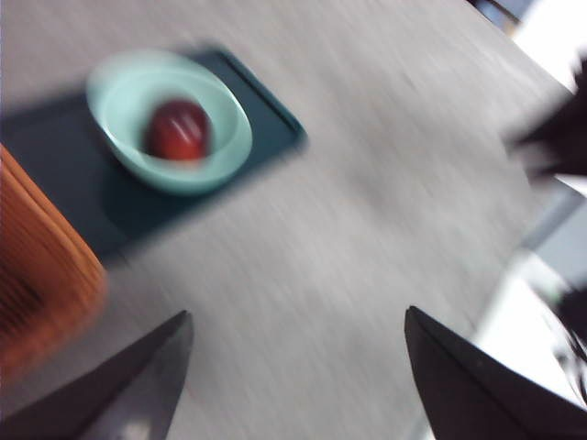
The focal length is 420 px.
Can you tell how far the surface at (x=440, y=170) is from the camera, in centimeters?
Depth: 53.3 centimeters.
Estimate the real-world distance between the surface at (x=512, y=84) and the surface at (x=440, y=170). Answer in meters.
Around 0.316 meters.
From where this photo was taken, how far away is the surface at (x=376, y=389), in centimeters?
Roughly 35.0 centimeters from the viewpoint.
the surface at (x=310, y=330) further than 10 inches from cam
Yes.
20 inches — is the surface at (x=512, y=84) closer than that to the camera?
No.
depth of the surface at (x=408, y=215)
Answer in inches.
The depth is 18.5 inches.
